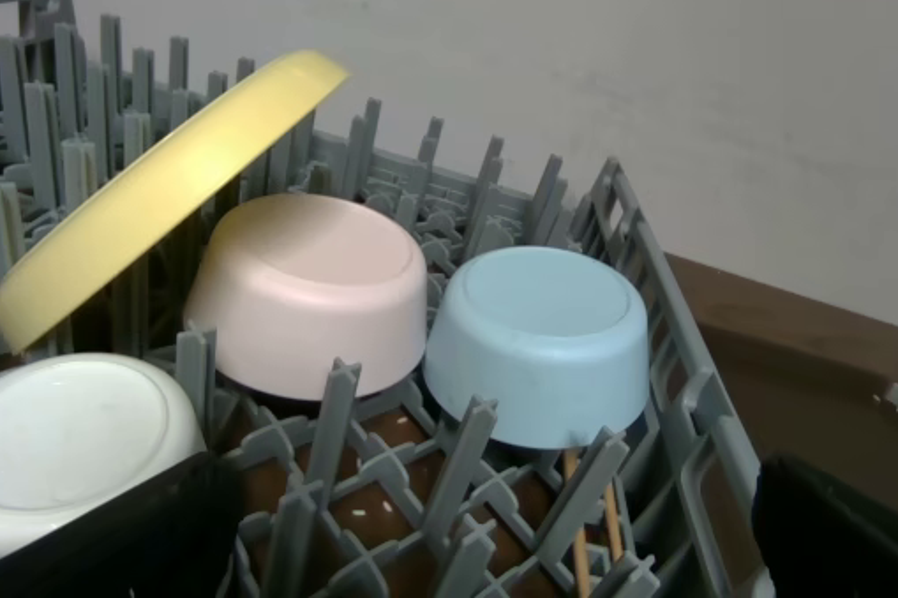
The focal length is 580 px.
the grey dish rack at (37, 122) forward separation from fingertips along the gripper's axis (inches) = 10.4
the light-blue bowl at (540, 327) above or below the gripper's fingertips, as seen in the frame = above
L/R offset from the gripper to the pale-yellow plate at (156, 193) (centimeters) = 10.6 to the left
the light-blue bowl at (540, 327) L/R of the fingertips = right
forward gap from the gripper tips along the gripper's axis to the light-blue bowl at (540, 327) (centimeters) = 14.6
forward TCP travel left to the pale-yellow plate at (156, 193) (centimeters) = 10.5
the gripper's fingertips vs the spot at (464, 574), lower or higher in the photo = higher
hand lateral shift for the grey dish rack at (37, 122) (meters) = 0.262 to the left
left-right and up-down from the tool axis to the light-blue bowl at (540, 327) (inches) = 0.9 to the right; 2.2 down
